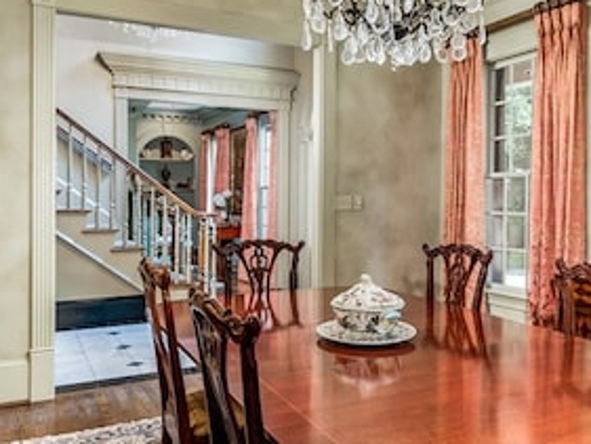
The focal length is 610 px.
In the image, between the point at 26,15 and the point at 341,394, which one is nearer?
the point at 341,394

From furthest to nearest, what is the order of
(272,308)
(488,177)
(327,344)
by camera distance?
(488,177) → (272,308) → (327,344)

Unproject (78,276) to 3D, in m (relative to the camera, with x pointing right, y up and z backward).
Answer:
(-2.12, -0.55, -6.49)

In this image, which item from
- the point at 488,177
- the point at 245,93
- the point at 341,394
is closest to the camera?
the point at 341,394

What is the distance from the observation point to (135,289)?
6.68 metres

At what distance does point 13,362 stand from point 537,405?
3.43 meters

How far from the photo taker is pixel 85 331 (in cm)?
639

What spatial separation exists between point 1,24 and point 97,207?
129 inches

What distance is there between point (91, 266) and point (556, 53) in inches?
192

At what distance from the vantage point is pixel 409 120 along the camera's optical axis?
16.5 feet

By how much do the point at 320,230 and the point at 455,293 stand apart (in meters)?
1.85

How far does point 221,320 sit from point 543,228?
123 inches

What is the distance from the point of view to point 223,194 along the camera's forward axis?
1026cm

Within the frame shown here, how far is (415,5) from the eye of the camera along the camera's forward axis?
237 cm

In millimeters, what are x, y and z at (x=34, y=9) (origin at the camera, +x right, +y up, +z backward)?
(-1553, 1297, -3972)

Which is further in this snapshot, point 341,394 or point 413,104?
point 413,104

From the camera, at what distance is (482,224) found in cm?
455

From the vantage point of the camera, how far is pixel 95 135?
24.2 ft

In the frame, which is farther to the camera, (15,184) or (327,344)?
(15,184)

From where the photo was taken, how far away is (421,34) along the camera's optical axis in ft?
7.88

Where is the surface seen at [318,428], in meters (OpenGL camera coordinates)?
(0.06, -0.45, -1.35)

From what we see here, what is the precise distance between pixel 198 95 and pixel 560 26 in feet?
14.8

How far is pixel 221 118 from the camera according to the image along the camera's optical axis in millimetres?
10720
